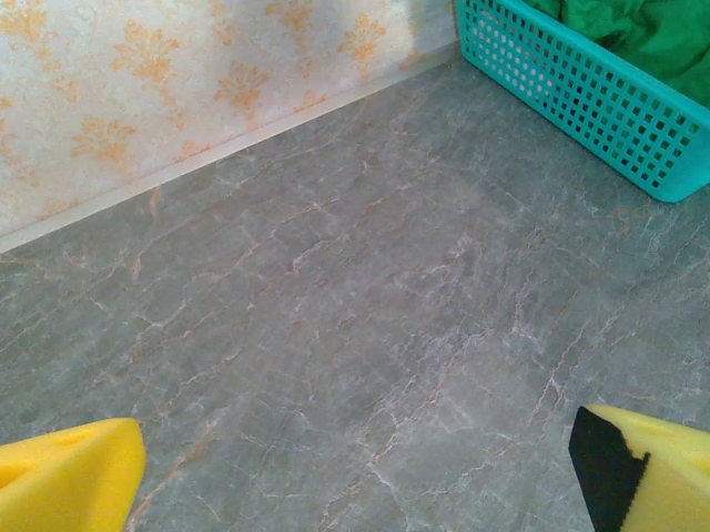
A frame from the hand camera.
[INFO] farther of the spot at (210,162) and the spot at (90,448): the spot at (210,162)
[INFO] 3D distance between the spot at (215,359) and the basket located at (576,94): 38 cm
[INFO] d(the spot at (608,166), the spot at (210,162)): 39 cm
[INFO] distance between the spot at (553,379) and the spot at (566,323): 5 cm
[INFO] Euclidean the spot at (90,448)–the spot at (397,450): 24 cm
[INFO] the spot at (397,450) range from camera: 29 cm
